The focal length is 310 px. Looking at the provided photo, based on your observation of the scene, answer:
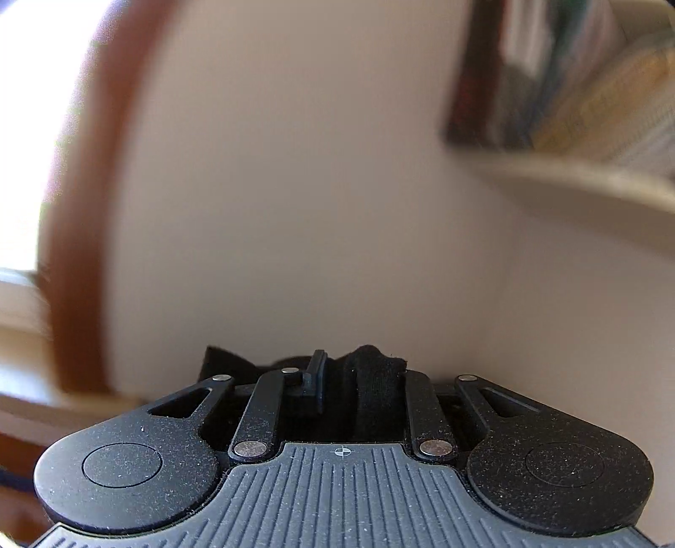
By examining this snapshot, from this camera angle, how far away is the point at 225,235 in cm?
21.8

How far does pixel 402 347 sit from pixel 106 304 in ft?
0.956

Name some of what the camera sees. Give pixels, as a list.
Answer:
- black garment (372, 378)

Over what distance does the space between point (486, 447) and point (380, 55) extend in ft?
1.002

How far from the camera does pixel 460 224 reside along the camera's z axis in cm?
33.7

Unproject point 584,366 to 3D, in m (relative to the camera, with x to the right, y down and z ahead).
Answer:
(0.346, 0.111, 0.350)

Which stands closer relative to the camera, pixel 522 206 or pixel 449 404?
pixel 449 404

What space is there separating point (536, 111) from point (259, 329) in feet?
1.100

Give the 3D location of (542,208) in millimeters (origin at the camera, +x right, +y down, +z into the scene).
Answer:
(320, -133, 426)

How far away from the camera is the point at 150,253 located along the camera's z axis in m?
0.192

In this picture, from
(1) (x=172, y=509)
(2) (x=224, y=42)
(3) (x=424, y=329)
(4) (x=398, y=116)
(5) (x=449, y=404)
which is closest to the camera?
(1) (x=172, y=509)

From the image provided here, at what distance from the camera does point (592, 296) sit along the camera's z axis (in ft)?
1.158

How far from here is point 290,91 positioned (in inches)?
8.20

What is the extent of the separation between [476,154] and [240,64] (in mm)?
269

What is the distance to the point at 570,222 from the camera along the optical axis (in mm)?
388

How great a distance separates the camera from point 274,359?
26.4 centimetres

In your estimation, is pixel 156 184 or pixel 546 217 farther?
pixel 546 217

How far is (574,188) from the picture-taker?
0.317 meters
